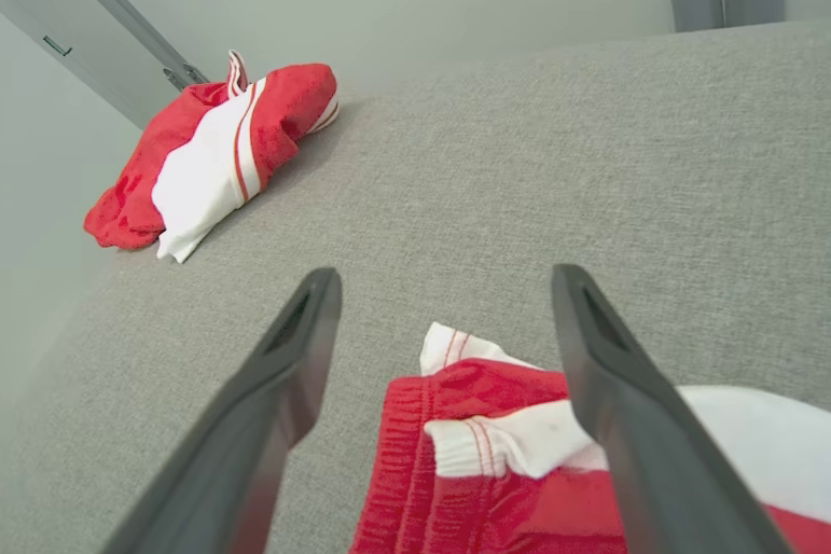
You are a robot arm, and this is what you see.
(1) Should the camera pan right to bring the garment seen at (217, 169) to the centre of the shot?
Solution: No.
(2) If this photo were mirrored side-to-side, on which side of centre would the garment seen at (217, 169) be: left or right?
Solution: Right.
